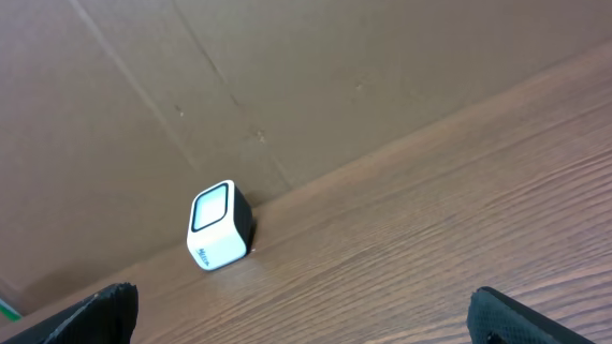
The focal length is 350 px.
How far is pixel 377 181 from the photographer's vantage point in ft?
1.729

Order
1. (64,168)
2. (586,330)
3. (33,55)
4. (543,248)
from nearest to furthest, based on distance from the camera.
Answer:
(586,330) → (543,248) → (33,55) → (64,168)

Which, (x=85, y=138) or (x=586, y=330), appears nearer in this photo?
(x=586, y=330)

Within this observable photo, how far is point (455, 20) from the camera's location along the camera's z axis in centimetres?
52.3

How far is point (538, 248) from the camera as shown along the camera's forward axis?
29.3cm

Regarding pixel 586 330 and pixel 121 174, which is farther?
pixel 121 174

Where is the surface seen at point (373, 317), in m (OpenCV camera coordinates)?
(0.062, 0.135, 0.320)

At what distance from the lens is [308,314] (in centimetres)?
36.5

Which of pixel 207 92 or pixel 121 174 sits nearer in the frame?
pixel 207 92

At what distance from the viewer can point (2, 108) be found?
2.093 ft

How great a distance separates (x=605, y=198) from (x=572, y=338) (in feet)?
1.035

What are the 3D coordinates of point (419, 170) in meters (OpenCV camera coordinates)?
(0.159, -0.001, 0.490)

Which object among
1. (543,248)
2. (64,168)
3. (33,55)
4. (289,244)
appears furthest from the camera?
(64,168)

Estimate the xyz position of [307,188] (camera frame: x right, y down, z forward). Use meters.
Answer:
(0.003, 0.029, 0.634)

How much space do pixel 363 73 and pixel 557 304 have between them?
1.371 ft

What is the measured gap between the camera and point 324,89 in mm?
581

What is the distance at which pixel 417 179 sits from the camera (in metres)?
0.475

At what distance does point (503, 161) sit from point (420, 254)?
163mm

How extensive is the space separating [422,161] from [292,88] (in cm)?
24.2

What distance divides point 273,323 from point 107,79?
19.64 inches

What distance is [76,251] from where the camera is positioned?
78.8 cm

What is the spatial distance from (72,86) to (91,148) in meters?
0.119

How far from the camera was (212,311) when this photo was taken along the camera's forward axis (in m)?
0.462
